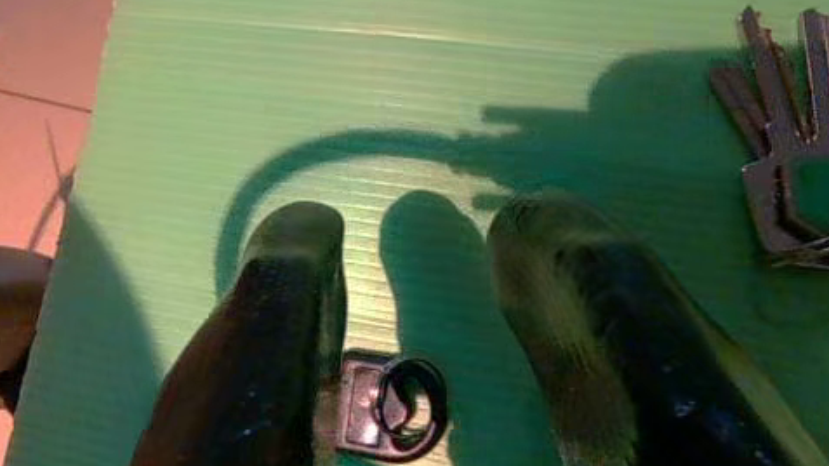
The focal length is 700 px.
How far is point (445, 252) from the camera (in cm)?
14.5
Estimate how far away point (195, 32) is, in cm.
16.7
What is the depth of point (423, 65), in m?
0.154
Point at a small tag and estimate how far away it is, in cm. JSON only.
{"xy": [390, 402], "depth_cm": 13.4}
